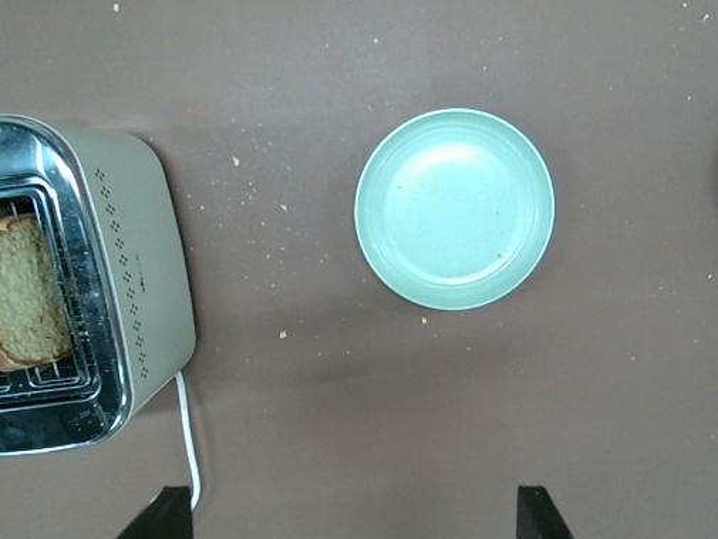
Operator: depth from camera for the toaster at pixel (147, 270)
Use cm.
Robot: approx. 47.8 cm
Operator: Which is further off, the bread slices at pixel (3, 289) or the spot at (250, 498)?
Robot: the spot at (250, 498)
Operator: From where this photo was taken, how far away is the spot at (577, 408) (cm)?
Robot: approx. 60.2 cm
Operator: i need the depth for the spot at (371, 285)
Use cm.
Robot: approx. 58.5 cm
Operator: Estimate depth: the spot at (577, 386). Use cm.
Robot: approx. 59.7 cm
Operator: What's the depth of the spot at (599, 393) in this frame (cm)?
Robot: approx. 59.8 cm
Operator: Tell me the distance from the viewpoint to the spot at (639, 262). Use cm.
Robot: approx. 57.2 cm
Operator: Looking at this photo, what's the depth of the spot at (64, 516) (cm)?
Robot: approx. 64.2 cm
